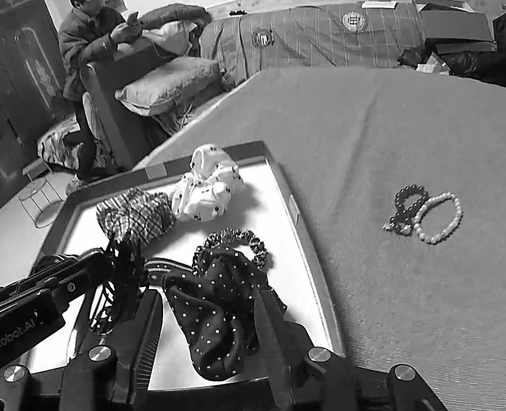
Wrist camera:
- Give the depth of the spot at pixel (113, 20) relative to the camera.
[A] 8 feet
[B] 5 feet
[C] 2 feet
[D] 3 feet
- B
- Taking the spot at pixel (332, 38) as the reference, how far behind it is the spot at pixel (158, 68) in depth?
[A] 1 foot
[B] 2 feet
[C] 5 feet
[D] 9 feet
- A
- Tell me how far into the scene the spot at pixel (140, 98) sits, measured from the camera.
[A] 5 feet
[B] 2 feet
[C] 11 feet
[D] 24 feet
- A
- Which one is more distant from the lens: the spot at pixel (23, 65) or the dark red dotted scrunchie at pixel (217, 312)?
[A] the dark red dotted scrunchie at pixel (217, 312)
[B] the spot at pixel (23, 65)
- B
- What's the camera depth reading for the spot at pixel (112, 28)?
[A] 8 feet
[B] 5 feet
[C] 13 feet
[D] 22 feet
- B
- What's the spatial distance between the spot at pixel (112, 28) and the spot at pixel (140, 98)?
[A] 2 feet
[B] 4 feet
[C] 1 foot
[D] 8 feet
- A
